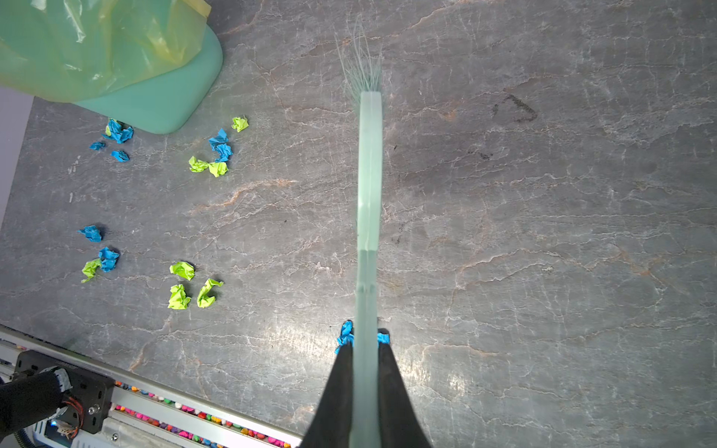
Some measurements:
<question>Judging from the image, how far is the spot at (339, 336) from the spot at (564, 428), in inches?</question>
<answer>9.9 in</answer>
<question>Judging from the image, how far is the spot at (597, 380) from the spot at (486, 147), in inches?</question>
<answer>10.1 in</answer>
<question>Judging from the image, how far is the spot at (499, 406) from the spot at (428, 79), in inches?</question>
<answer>14.6 in</answer>
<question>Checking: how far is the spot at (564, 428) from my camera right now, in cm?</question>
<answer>25.8 cm</answer>
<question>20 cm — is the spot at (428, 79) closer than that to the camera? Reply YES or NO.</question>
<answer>NO</answer>
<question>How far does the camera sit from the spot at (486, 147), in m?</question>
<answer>0.305 m</answer>
